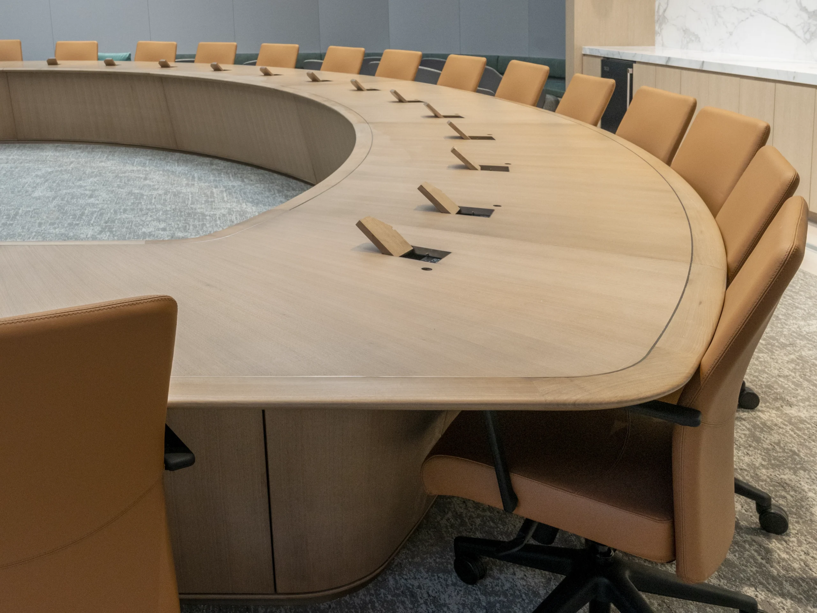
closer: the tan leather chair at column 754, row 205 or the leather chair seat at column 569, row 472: The leather chair seat.
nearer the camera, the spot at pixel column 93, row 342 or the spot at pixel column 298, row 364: The spot at pixel column 93, row 342.
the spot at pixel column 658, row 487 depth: 2.16 meters.
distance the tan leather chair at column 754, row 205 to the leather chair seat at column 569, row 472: 0.80 meters.
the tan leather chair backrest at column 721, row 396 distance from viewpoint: 2.04 meters.
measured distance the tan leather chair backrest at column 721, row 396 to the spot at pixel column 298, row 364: 0.75 meters.
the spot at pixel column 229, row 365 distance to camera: 2.12 meters.
